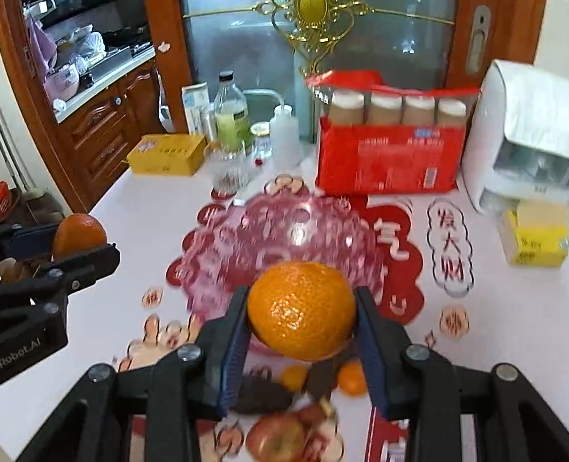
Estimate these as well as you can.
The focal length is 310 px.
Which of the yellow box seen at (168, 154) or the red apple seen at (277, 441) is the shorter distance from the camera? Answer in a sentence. When the yellow box seen at (168, 154) and the red apple seen at (277, 441) are compared by distance to the camera, the closer is the red apple.
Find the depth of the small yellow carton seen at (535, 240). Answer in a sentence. Measured from the camera, the small yellow carton seen at (535, 240) is 40.9 centimetres away.
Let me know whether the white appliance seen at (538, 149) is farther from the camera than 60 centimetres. no
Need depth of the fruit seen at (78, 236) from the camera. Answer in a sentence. The distance from the camera to the fruit seen at (78, 236) is 14.7 centimetres.
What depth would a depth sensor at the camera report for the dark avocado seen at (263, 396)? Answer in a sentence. In camera coordinates, the dark avocado seen at (263, 396) has a depth of 31.3 centimetres.
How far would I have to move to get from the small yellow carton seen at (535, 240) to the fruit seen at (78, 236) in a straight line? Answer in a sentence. Between the small yellow carton seen at (535, 240) and the fruit seen at (78, 236), the distance is 61.6 centimetres.
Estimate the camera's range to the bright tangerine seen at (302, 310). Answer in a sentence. In this image, the depth of the bright tangerine seen at (302, 310) is roughly 10.0 centimetres.
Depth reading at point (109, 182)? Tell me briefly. Measured from the camera, point (109, 182) is 146.8 centimetres away.
